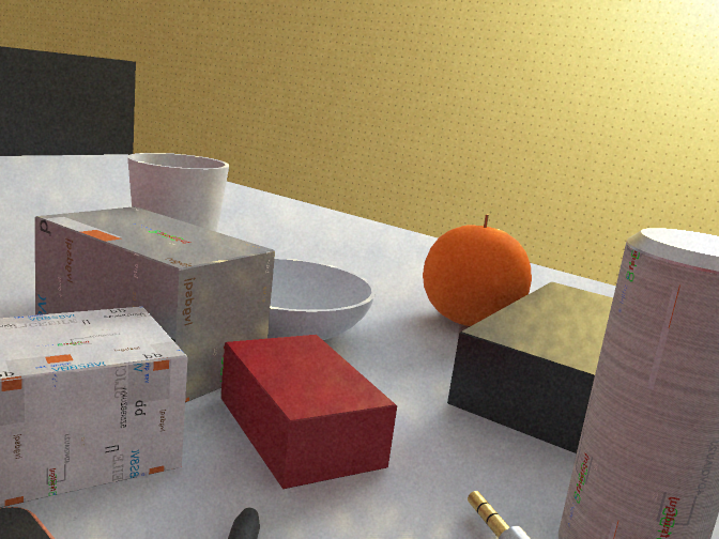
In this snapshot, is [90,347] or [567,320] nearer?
[90,347]

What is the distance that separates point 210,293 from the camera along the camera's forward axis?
13.78 inches

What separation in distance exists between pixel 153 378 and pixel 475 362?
0.589 feet

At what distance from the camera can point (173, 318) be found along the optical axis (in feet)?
1.10

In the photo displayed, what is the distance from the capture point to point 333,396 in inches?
12.22

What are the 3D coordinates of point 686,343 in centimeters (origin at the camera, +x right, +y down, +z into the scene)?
(10.7, 2.4, 22.1)

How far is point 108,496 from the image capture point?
0.900 feet

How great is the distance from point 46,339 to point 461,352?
0.21 meters

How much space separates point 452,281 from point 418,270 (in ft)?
0.59

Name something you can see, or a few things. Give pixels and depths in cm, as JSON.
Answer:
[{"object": "block", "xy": [306, 409], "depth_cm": 29.6}, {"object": "box", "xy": [158, 277], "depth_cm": 33.8}]

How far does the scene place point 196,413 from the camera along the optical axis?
347mm

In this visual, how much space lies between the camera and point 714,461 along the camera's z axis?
0.758 ft

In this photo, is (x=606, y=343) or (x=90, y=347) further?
(x=90, y=347)

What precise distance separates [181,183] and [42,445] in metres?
0.24

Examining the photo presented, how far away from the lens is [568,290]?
0.49 meters

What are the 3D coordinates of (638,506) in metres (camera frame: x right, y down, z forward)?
(0.099, 0.084, 0.238)

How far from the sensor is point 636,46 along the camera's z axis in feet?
7.61

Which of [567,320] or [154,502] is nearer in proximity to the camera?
[154,502]
